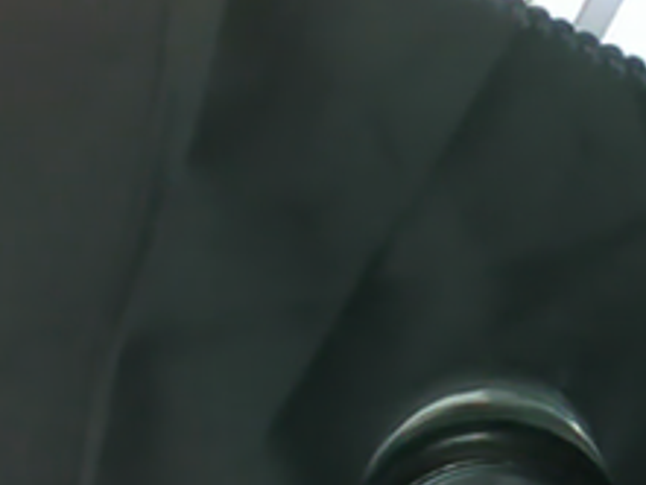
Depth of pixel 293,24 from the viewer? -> Roughly 38.0 centimeters
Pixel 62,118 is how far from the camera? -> Roughly 38.8 centimeters
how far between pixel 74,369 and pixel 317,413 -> Roughly 7.0 centimeters
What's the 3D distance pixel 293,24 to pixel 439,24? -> Roughly 4.2 centimeters
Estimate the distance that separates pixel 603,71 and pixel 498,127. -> Roughly 3.4 centimeters
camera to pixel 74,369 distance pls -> Roughly 39.1 centimeters
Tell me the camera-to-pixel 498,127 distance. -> Roughly 37.5 centimeters
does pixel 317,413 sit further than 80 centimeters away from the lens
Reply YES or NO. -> NO
